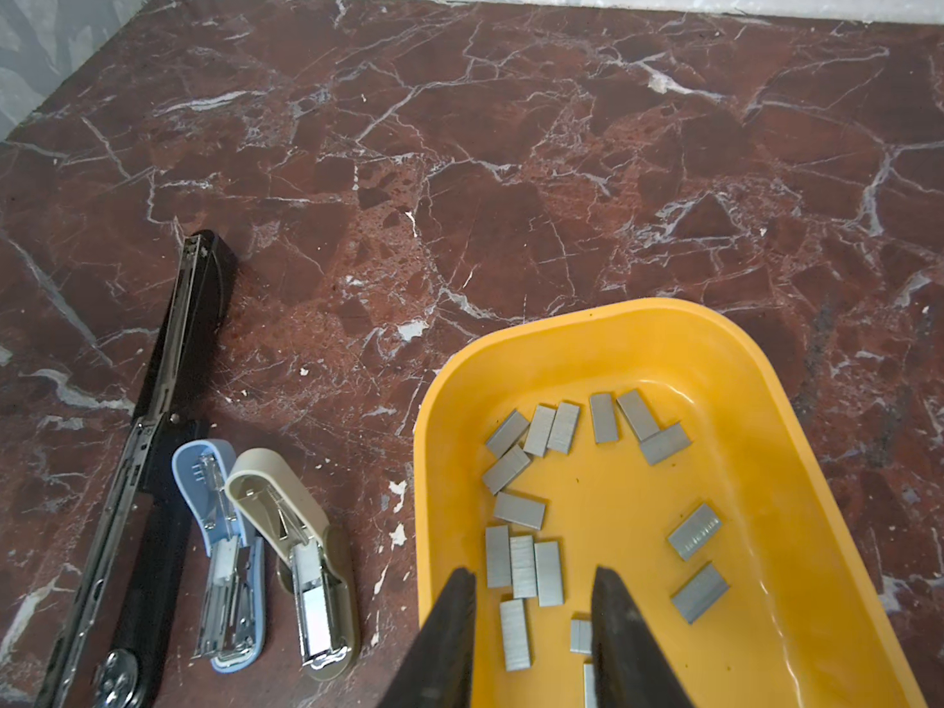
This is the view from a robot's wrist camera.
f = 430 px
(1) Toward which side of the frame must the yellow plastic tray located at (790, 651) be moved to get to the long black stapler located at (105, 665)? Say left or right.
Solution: left
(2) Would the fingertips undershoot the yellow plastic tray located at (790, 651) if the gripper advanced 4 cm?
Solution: yes
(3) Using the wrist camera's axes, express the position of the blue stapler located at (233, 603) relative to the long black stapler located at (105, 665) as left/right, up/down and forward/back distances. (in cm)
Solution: right: 6.6, up: 3.0, forward: 0.1
